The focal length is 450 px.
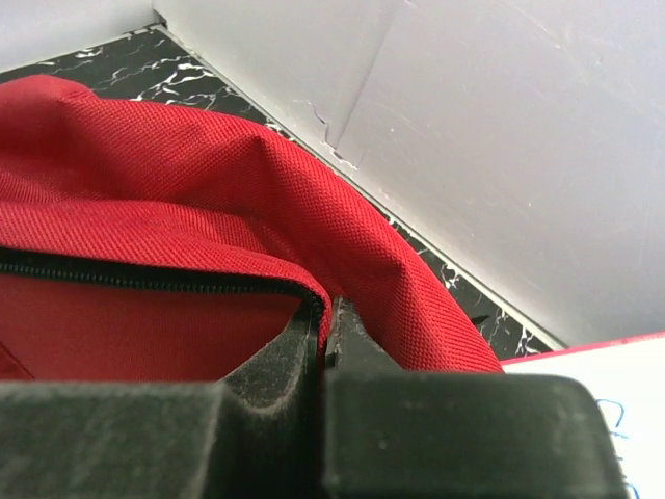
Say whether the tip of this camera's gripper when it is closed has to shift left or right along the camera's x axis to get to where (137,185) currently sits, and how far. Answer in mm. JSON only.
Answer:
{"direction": "left", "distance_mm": 64}

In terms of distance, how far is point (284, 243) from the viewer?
15.2 centimetres

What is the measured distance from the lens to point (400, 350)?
0.129 m

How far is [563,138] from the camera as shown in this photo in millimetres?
464

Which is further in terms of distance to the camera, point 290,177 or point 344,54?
point 344,54

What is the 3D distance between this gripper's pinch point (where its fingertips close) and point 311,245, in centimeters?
2.2

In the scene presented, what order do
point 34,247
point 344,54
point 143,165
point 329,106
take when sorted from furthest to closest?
point 329,106
point 344,54
point 143,165
point 34,247

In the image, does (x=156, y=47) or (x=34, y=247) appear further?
(x=156, y=47)

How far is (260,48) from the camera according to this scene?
649mm

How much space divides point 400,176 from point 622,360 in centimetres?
34.0

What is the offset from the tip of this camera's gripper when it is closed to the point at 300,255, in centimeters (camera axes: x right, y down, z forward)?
(-0.9, -1.7, 0.1)

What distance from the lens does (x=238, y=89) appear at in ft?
2.264

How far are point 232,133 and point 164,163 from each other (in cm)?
2.5

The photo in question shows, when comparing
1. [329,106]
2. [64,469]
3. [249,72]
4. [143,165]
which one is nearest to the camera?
[64,469]

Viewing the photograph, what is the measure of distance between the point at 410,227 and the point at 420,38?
9.47 inches

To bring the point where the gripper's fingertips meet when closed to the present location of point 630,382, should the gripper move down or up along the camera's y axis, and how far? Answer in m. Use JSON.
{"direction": "down", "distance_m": 0.109}

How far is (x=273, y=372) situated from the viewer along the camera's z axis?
0.083 m

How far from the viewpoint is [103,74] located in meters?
0.631

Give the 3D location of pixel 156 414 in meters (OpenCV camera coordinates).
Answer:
(-0.012, 0.012, 0.032)

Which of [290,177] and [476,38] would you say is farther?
[476,38]

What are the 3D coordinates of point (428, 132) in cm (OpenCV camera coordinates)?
(11.9, -14.5, 55.5)

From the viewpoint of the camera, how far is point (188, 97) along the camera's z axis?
2.137 feet

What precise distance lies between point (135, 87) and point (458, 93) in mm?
436

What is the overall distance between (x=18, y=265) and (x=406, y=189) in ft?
1.733

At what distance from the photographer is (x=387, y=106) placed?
0.573m

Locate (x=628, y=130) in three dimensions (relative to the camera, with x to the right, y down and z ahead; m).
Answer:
(0.287, -0.116, 0.423)

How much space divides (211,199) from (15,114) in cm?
7.6
